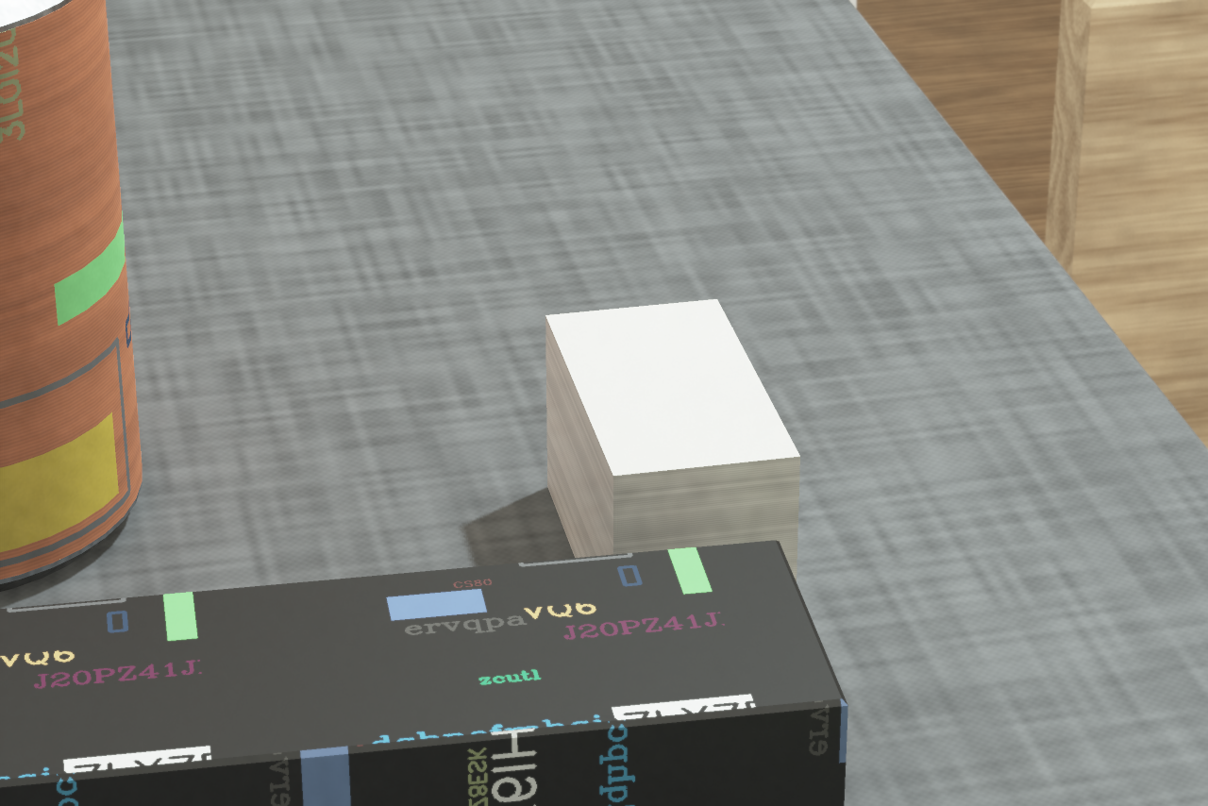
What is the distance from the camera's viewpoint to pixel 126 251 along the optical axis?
70.3 centimetres

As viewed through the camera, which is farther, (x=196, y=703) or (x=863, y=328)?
(x=863, y=328)

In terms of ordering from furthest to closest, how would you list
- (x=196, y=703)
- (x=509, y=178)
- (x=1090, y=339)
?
(x=509, y=178) > (x=1090, y=339) > (x=196, y=703)

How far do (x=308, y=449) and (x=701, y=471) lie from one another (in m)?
0.11

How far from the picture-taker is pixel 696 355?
584mm

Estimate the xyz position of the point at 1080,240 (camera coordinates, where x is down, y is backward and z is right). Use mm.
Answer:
(-98, -2001, 288)

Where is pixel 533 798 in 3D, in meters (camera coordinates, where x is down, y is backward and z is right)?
(0.058, -0.483, -0.010)

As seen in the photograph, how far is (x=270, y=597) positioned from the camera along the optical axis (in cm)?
51.0

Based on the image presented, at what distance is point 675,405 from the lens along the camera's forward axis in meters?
0.57

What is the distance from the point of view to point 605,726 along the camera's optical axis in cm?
48.0

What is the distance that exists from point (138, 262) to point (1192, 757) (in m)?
0.27

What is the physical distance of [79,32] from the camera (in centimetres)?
55.0

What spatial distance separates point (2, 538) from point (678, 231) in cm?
19.3

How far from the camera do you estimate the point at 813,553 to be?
0.59 metres

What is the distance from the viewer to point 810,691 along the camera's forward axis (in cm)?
48.7

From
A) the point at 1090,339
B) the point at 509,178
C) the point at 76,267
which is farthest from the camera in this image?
the point at 509,178

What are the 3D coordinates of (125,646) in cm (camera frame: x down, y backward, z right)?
(3.7, -49.8, -7.2)

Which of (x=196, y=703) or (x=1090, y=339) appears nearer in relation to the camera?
(x=196, y=703)

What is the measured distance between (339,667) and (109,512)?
0.11 metres

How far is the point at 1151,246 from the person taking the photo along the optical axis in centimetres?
201.4

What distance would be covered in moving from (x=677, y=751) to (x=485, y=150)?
0.29 m
